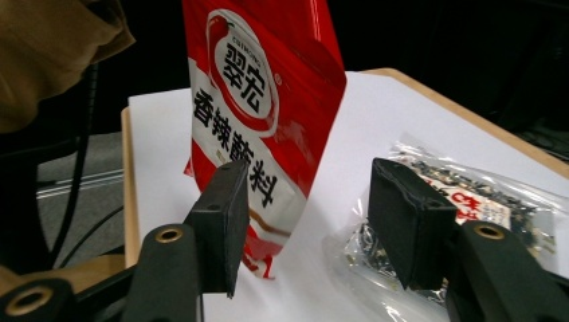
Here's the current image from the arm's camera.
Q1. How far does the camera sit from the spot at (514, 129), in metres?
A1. 1.663 m.

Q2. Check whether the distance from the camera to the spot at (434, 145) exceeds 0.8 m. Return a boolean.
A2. False

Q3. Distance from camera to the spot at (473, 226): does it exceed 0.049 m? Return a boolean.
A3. True

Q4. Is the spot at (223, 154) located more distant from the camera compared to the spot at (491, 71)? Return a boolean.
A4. False

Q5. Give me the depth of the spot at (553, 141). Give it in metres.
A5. 1.687 m.

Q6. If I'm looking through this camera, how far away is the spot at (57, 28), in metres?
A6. 0.254 m.

